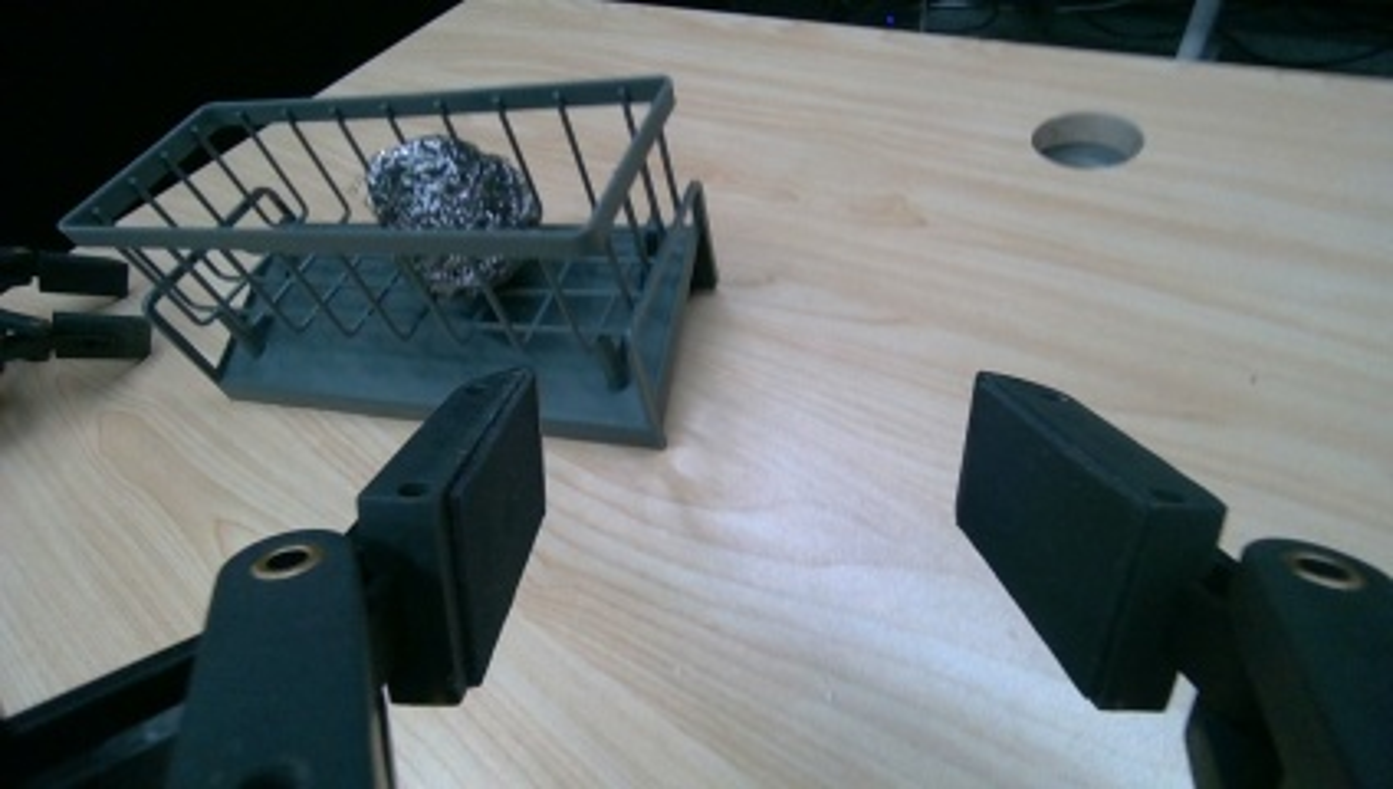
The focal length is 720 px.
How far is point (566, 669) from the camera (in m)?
0.23
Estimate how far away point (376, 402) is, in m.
0.31
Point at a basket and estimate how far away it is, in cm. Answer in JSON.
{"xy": [277, 310], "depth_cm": 32.7}
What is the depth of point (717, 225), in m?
0.36
